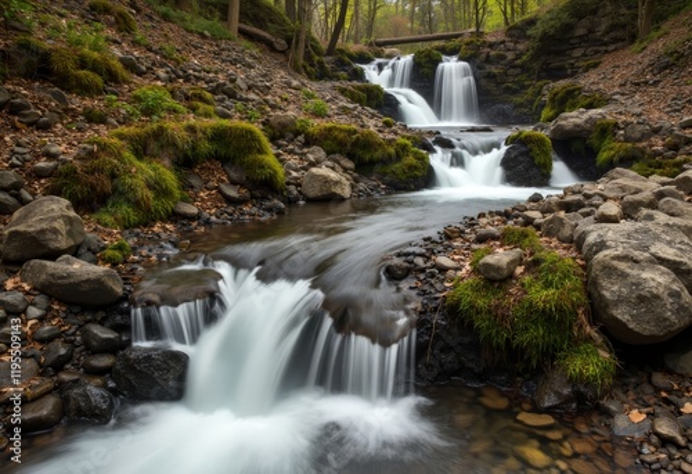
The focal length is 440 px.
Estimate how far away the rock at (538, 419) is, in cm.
361.7
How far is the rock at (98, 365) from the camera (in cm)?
416.0
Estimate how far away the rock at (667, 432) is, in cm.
323.6
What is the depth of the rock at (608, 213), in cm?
489.1
